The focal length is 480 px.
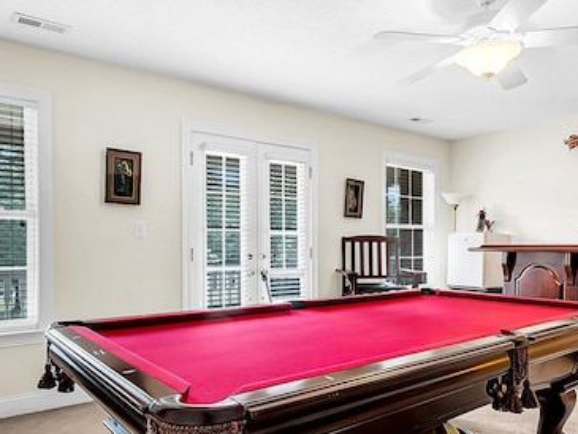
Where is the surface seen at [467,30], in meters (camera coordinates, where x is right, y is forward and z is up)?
(0.95, 2.61, 0.97)

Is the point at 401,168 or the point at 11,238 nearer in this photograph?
the point at 11,238

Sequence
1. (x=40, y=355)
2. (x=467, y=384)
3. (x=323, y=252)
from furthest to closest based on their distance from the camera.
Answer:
(x=323, y=252) > (x=40, y=355) > (x=467, y=384)

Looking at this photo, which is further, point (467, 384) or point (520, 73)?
point (520, 73)

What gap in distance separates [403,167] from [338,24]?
9.40 ft

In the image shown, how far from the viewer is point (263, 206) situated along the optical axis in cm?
432

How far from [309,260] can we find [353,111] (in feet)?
4.96

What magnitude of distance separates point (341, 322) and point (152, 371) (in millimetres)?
973

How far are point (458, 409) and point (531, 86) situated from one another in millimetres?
3438

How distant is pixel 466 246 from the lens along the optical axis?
17.4 feet

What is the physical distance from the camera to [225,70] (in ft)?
12.1

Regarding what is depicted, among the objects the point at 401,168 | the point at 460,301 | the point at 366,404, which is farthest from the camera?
the point at 401,168

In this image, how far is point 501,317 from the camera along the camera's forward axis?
1962mm

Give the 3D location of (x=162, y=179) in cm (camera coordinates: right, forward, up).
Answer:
(-96, 378, 27)

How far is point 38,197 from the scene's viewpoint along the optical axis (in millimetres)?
3246

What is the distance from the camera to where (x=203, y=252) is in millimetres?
3950

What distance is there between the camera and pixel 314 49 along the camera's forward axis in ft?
10.9

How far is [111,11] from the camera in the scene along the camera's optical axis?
2.83m

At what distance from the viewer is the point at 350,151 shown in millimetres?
5023

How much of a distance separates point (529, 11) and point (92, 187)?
2.84m

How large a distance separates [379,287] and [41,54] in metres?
3.16

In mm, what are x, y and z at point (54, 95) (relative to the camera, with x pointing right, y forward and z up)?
(-1558, 3374, 794)
